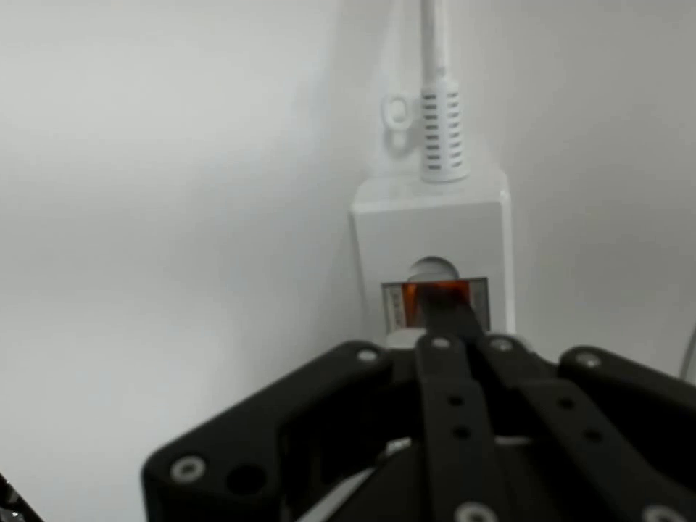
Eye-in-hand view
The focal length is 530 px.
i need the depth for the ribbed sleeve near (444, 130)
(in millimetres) 162
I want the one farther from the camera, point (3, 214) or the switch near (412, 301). point (3, 214)
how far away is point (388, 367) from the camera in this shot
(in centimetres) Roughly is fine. 12
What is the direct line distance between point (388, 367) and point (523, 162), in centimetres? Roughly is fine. 10
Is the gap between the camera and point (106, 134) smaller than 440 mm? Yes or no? yes
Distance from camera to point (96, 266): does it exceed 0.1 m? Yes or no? yes
